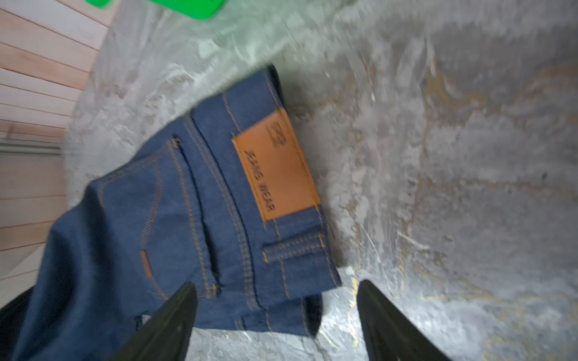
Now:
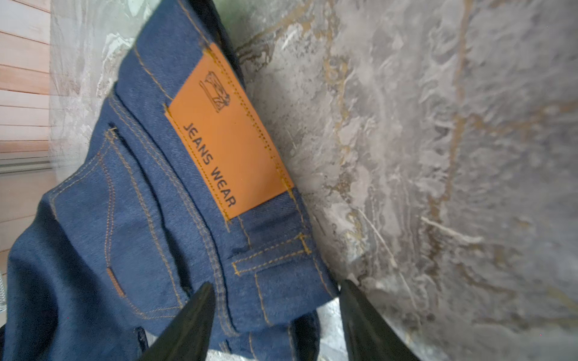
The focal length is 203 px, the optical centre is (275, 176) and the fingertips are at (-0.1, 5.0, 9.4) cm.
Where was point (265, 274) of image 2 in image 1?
[289, 261]
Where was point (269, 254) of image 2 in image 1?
[295, 246]
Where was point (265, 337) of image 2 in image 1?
[280, 311]
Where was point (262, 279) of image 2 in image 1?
[287, 265]
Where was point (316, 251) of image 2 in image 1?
[329, 248]
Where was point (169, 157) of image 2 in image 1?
[224, 169]
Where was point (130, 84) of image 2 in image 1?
[210, 116]
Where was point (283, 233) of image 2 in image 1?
[307, 233]
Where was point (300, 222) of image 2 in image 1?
[320, 227]
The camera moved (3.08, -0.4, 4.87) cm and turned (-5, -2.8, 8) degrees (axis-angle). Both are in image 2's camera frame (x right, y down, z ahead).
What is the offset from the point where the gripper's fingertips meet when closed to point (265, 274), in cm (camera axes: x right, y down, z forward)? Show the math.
In image 1: (289, 261)
Lens distortion: small
With the camera's turn undone = (289, 261) rotated by (5, 2.8, -8) degrees = (309, 238)
Parallax in x = 309 − 265 = 44 px
Pixels from centre = 309 − 275 = 34 px
Depth = (focal length × move right − pixels from centre × move ahead) / parallax = (203 × 3.08 − 34 × 4.87) / 44 = (625.24 − 165.58) / 44 = 459.66 / 44 = 10.4 cm
Right of the camera ≈ -0.5 cm
Down from the camera ≈ 4.7 cm
From the fingertips = (right, down, depth) − fingertips = (-0.5, 4.7, 10.4) − (-0.1, 5.0, 9.4) = (-0.4, -0.3, 1.0) cm
If I closed now, would that point be between the fingertips? maybe
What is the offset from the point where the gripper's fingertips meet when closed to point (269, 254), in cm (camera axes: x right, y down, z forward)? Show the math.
In image 1: (295, 246)
Lens distortion: small
With the camera's turn undone = (295, 246) rotated by (5, 2.8, -8) degrees = (313, 223)
Parallax in x = 313 − 269 = 44 px
Pixels from centre = 313 − 275 = 38 px
Depth = (focal length × move right − pixels from centre × move ahead) / parallax = (203 × 3.08 − 38 × 4.87) / 44 = (625.24 − 185.06) / 44 = 440.18 / 44 = 10.0 cm
Right of the camera ≈ -0.3 cm
Down from the camera ≈ 3.6 cm
From the fingertips = (right, down, depth) − fingertips = (-0.3, 3.6, 10.0) − (-0.1, 5.0, 9.4) = (-0.2, -1.4, 0.6) cm
If I closed now, would that point be between the fingertips? maybe
